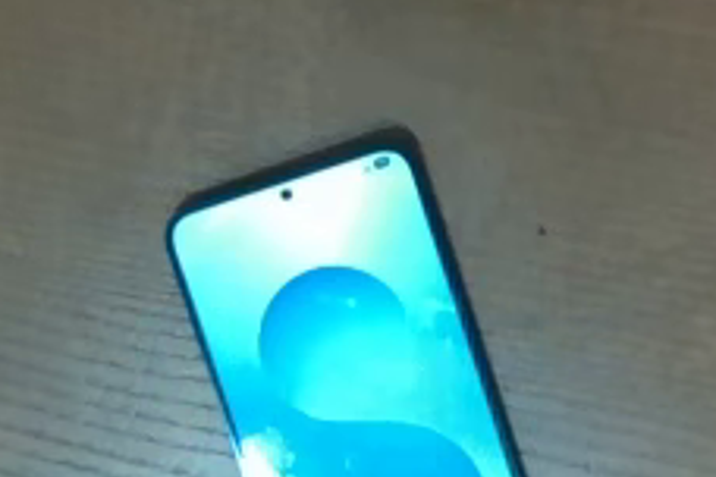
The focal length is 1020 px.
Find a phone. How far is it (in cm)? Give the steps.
Pixel: (325, 293)
Edge pixels: (243, 469), (494, 388)
Apparent size = √((494 − 243)² + (469 − 388)²) = 264 px
True size ≈ 7.6 cm
Depth = focal length × true size ÷ apparent size = 1020 × 7.6 ÷ 264 = 29.4 cm
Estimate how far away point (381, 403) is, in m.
0.291
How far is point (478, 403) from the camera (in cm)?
28.9
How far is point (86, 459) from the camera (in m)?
0.303
